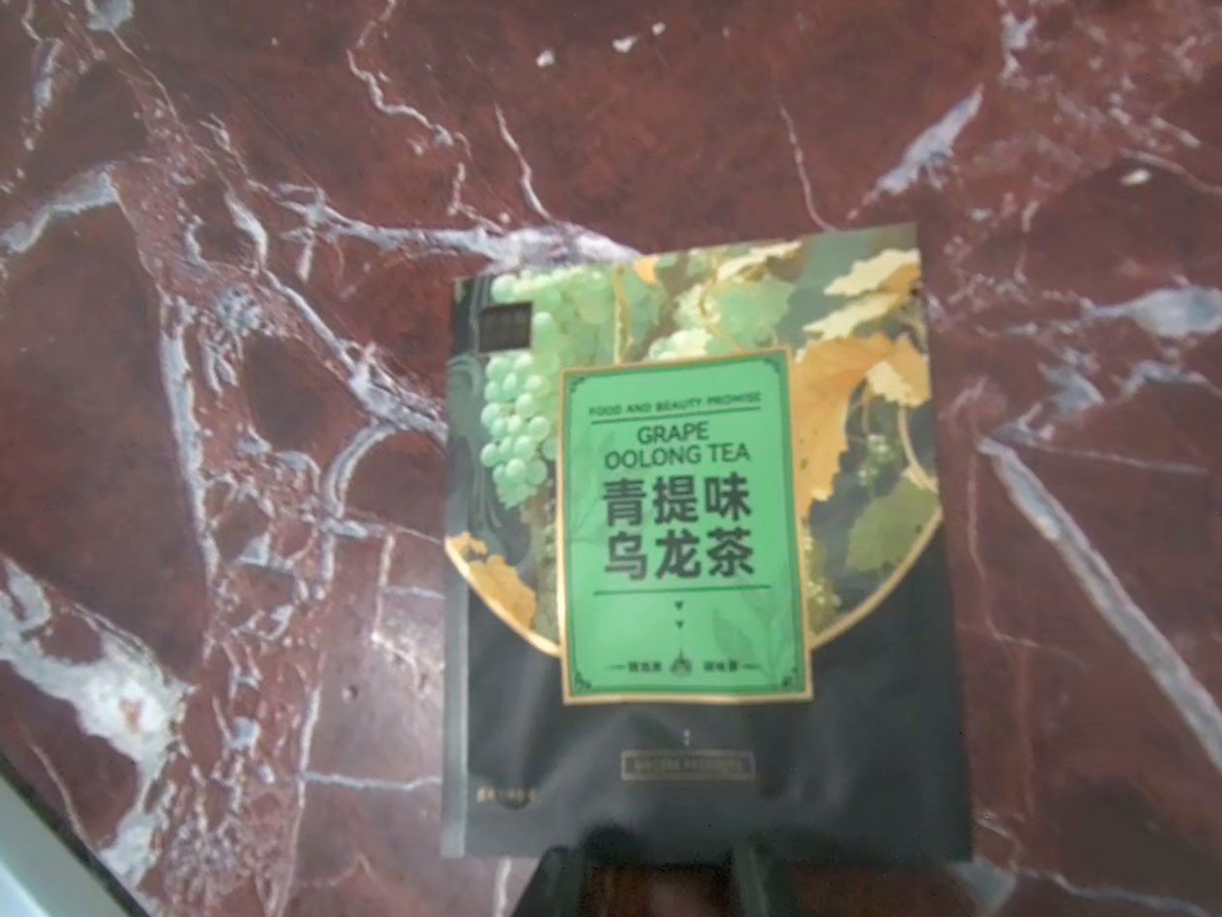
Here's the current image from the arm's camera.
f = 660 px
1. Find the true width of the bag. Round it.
0.08 metres
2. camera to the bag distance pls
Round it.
0.10 metres
